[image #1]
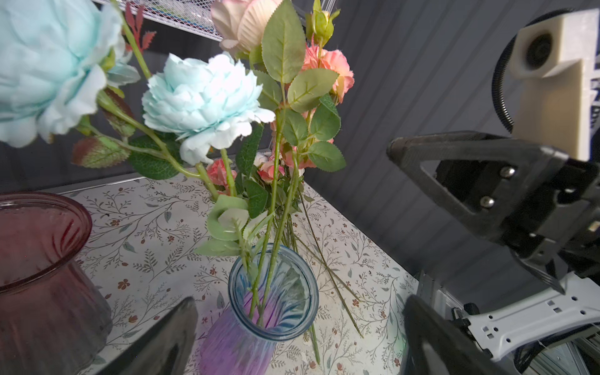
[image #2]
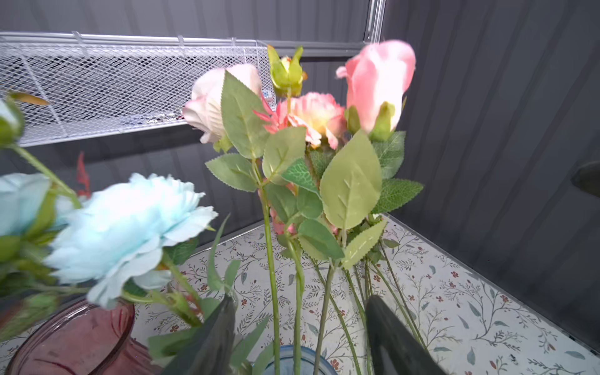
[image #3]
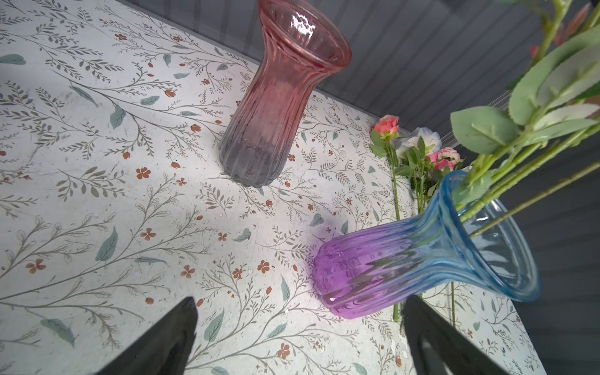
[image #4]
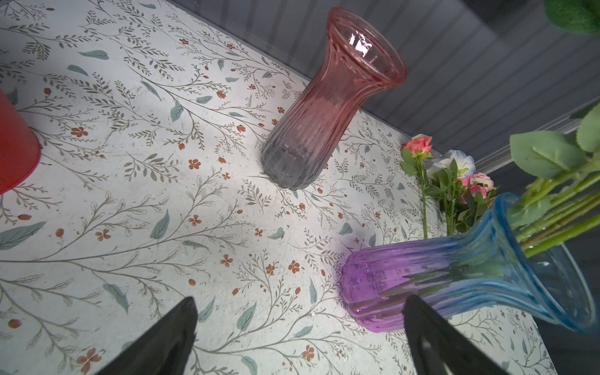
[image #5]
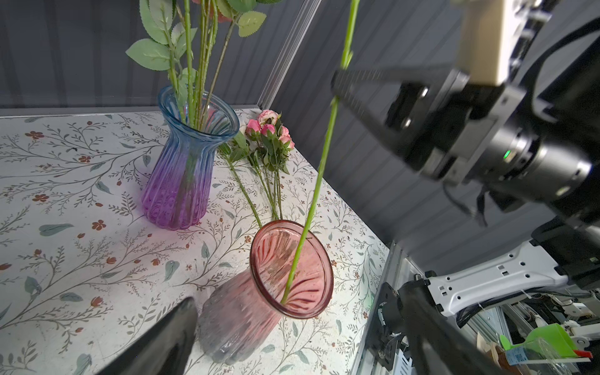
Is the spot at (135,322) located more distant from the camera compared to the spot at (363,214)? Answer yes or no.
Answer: No.
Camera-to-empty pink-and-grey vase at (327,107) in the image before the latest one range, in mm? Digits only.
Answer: 243
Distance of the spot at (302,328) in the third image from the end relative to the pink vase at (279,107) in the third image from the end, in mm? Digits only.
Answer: 262
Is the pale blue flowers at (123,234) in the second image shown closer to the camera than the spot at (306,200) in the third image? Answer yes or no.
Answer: Yes.
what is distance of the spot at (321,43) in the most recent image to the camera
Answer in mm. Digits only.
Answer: 718
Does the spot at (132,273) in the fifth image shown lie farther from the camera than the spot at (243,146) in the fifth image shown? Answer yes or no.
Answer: No.
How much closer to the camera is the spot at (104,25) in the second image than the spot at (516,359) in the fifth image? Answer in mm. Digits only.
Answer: 236
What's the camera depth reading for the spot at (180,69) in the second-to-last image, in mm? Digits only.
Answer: 365
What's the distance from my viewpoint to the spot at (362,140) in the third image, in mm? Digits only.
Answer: 561
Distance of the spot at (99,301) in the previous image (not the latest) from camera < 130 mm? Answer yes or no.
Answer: No.
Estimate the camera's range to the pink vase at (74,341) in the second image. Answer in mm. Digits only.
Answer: 234
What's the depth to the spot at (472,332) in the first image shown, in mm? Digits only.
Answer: 385
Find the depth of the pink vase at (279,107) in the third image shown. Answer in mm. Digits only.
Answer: 234
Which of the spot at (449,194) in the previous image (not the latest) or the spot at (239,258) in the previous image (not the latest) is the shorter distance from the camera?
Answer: spot at (239,258) in the previous image (not the latest)
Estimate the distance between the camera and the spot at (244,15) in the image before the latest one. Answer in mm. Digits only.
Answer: 481
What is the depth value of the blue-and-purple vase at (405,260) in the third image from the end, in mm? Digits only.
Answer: 202
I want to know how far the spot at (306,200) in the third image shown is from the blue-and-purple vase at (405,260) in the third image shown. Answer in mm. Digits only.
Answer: 205
